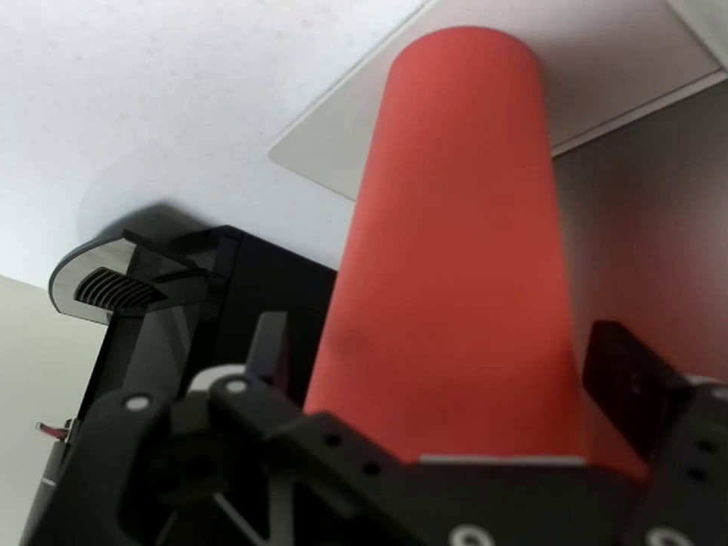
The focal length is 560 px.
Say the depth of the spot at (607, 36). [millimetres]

Approximately 203mm.

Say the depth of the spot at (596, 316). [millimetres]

Approximately 220mm.

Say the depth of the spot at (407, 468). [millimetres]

Approximately 87mm.

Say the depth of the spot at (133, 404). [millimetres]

Approximately 104mm.

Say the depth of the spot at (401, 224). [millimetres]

Approximately 168mm.

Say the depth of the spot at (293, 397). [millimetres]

Approximately 445mm.

